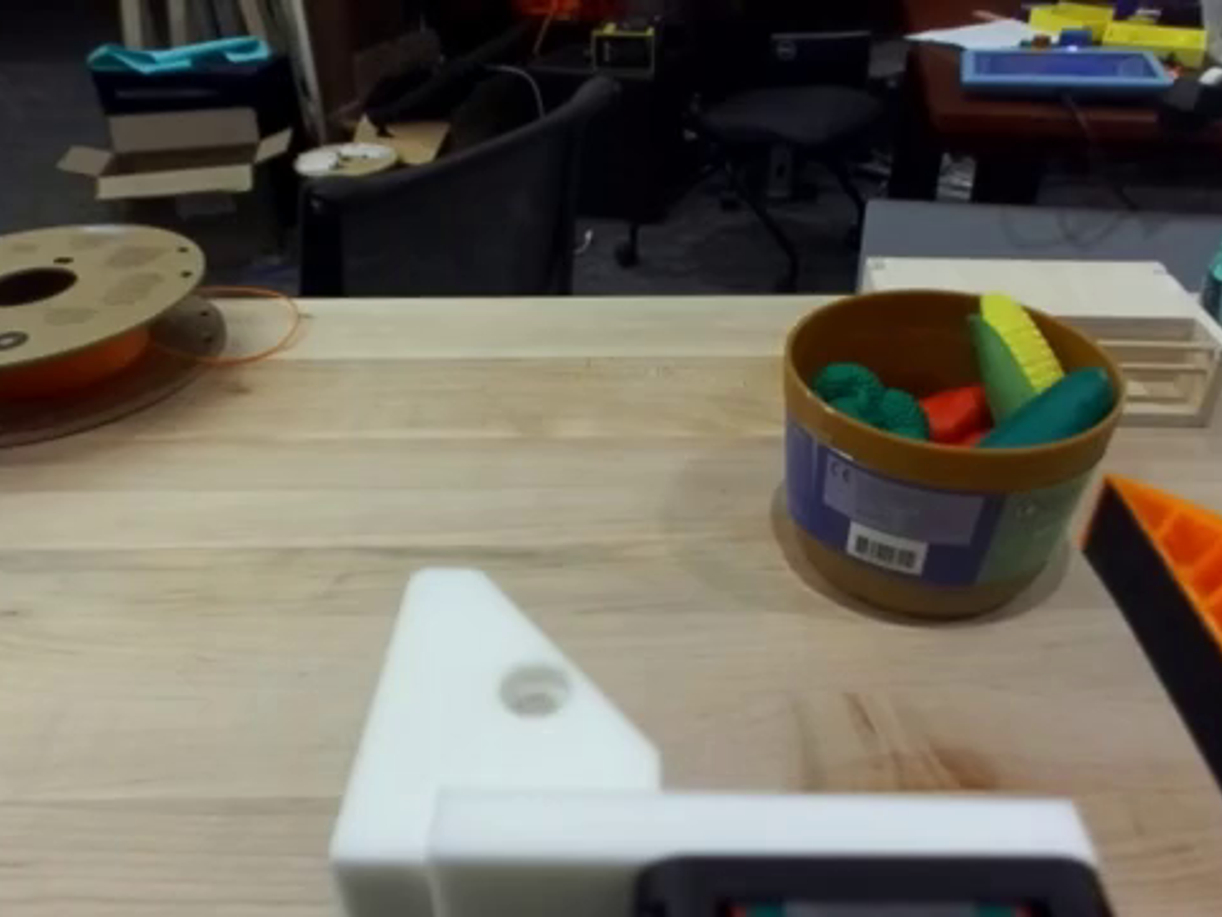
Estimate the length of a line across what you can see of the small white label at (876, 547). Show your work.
Physical size ≈ 3.0 cm
Opposite edges: (848, 539), (921, 560)
Size in the image = √((921 − 848)² + (560 − 539)²) = 76 px
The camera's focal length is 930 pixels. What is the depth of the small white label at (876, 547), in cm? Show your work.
Distance = focal length × physical size ÷ size in the image = 930 × 3.0 ÷ 76 = 36.7 cm
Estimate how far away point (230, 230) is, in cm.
273.8
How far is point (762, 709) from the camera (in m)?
0.368
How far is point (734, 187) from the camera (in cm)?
294.3
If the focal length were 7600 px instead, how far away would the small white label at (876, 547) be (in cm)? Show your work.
Distance = focal length × physical size ÷ size in the image = 7600 × 3.0 ÷ 76 = 300.0 cm
